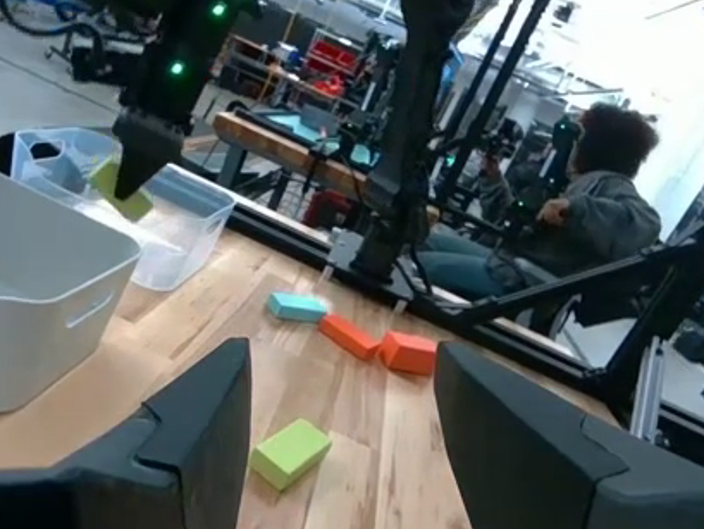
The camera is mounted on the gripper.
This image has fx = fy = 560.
Looking through the camera, the surface at (627, 398) is about 757 millimeters away.
As for the surface at (30, 195) and the surface at (534, 292), the farther away is the surface at (534, 292).
A string stretched from the surface at (61, 161) to the surface at (30, 195) would measure 234 millimeters.
Between the surface at (534, 292) and the surface at (308, 433), the distance is 462 millimeters.
Of the surface at (286, 231) and the surface at (61, 161), the more remote from the camera is the surface at (286, 231).
Of the surface at (308, 433) and the surface at (658, 59), the camera is closer to the surface at (308, 433).
